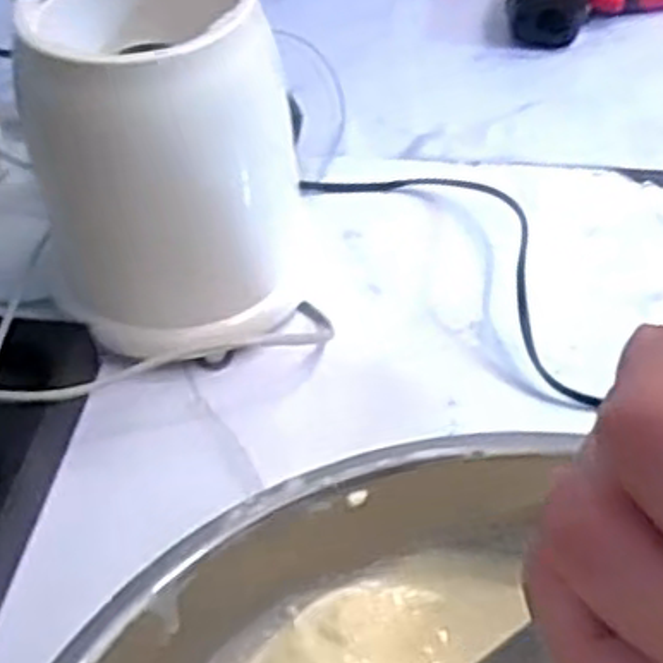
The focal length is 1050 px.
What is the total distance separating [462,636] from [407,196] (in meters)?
0.326

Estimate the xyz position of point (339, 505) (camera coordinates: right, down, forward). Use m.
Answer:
(0.003, 0.056, 0.339)

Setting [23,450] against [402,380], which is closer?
[23,450]

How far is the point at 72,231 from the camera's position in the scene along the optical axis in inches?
19.38

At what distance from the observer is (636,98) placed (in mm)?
691

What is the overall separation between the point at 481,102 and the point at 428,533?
0.419m

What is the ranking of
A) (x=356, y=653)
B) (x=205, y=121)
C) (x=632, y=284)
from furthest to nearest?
(x=632, y=284), (x=205, y=121), (x=356, y=653)

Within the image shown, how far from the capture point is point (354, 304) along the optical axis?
568 mm

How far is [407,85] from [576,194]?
0.508 ft

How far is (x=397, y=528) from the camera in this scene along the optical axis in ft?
1.149

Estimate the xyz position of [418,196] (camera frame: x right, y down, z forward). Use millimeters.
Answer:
(52, -80, 626)

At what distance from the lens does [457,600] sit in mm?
361

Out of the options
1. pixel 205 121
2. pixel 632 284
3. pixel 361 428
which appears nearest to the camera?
pixel 205 121

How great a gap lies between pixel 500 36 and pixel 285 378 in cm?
35.4

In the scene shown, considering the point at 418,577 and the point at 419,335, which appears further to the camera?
the point at 419,335

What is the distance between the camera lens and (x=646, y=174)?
2.078 feet

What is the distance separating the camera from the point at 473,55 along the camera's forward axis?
29.14 inches

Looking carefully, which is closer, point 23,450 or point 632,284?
point 23,450

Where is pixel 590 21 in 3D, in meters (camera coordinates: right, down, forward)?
(0.185, -0.222, 0.749)

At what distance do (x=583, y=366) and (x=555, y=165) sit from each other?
0.172 m

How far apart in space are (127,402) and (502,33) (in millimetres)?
406

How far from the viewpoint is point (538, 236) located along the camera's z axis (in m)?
0.601

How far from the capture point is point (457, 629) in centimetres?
35.9
